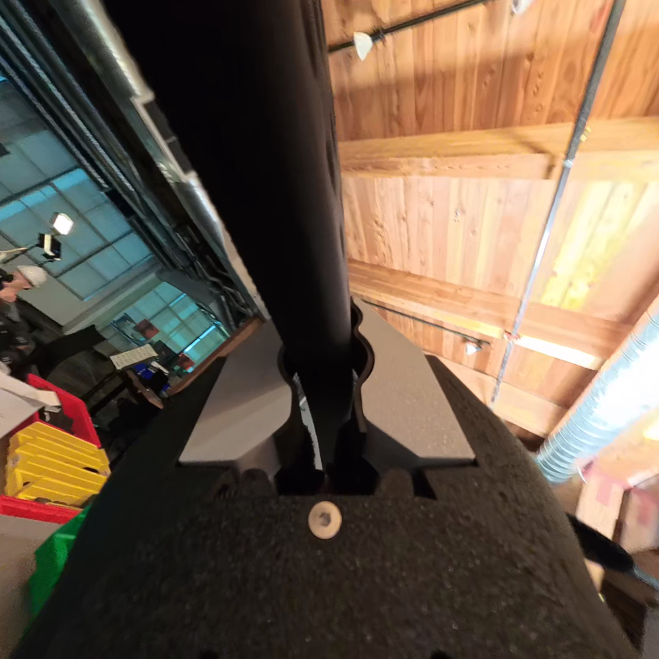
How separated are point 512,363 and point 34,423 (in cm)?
354.0

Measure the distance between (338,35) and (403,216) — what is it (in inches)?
51.22

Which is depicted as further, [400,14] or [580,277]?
[580,277]

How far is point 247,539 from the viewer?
0.155ft

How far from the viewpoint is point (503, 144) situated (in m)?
1.50

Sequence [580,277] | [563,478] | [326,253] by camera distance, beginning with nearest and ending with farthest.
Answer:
1. [326,253]
2. [580,277]
3. [563,478]

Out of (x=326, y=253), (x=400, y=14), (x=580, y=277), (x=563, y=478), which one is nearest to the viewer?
(x=326, y=253)

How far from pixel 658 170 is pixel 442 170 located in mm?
906

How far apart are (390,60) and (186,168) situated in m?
2.12

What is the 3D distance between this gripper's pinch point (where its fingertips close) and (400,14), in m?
2.32

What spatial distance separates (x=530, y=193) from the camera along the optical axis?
1.77m

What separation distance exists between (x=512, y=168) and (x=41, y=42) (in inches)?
216.89

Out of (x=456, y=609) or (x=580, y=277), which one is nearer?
(x=456, y=609)

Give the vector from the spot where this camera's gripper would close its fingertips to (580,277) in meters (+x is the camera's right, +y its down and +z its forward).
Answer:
(1.749, -0.344, 1.770)

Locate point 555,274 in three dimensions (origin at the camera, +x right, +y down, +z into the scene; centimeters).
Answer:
(164.4, -39.8, 201.1)

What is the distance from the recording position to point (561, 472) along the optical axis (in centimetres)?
229.9

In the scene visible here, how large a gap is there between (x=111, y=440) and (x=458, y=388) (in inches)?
179.10

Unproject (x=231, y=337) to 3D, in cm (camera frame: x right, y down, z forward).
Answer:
(-172.3, 14.7, 484.4)

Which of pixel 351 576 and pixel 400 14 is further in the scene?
pixel 400 14

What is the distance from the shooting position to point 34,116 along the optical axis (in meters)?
4.99

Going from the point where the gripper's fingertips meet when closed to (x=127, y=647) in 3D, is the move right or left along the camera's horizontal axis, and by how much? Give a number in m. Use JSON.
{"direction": "left", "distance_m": 0.026}

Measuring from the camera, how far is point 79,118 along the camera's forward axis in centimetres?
420.0

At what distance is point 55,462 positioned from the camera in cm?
92.0

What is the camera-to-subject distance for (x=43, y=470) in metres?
0.88

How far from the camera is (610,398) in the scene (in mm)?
1519

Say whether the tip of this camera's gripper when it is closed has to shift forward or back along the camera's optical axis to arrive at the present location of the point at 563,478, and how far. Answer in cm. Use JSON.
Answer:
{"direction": "forward", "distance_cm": 224.9}

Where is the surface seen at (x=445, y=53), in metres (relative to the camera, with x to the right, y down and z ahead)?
(0.659, -1.572, 1.572)
